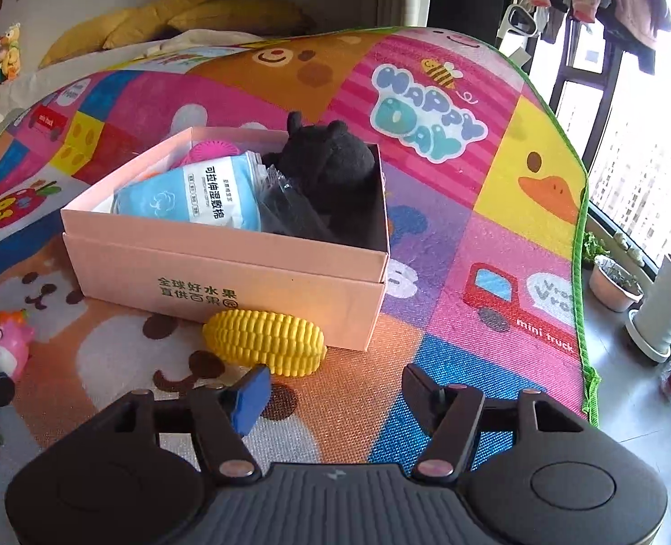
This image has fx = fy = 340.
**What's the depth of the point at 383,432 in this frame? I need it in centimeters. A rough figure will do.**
I'd estimate 15cm.

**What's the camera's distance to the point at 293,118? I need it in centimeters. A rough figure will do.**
The camera is 25cm from the point at 293,118.

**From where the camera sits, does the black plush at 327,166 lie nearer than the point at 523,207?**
Yep

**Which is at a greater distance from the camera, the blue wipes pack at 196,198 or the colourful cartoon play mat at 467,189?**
The colourful cartoon play mat is the farther one.

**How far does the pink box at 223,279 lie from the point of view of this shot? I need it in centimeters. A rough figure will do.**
Somewhere near 17cm.

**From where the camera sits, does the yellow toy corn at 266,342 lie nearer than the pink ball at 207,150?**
Yep

